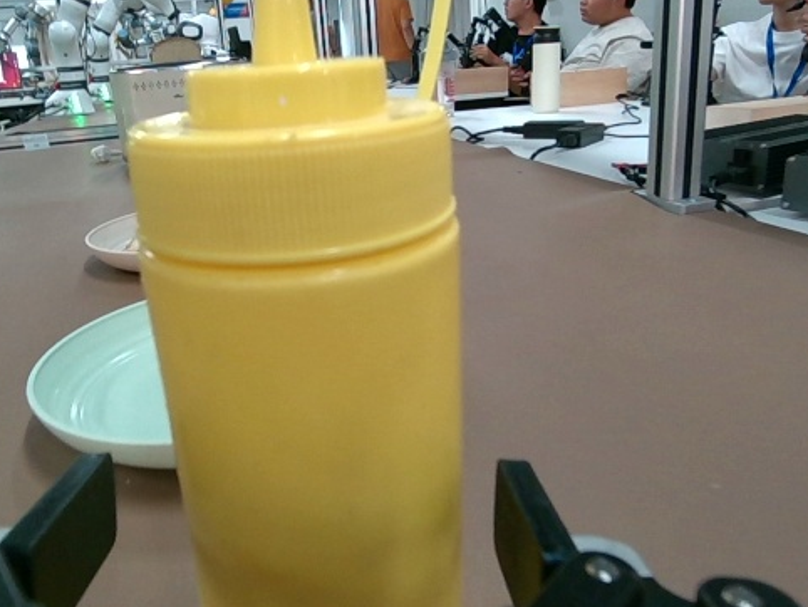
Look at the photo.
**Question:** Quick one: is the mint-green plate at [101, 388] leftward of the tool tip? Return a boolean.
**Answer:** true

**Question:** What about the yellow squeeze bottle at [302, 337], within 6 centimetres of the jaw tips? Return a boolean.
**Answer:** false

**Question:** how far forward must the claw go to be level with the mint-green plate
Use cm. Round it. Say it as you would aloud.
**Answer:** nineteen centimetres

